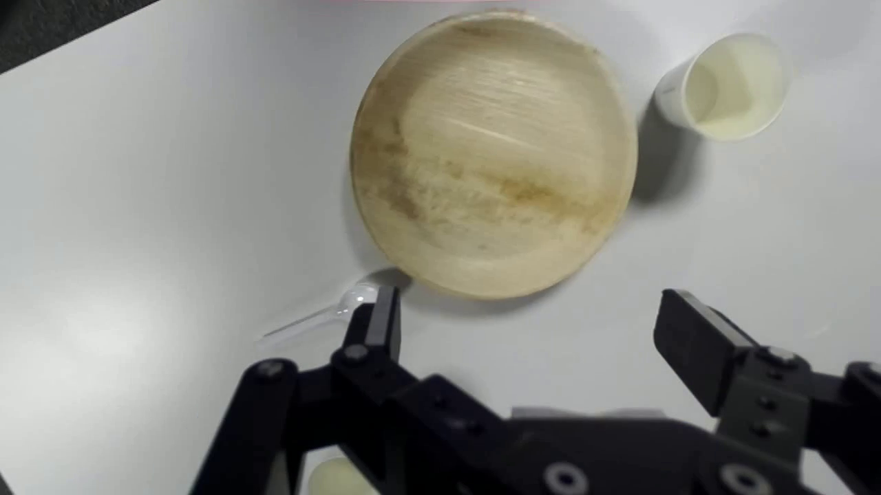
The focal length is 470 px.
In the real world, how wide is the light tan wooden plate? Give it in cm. Approx. 24.6 cm.
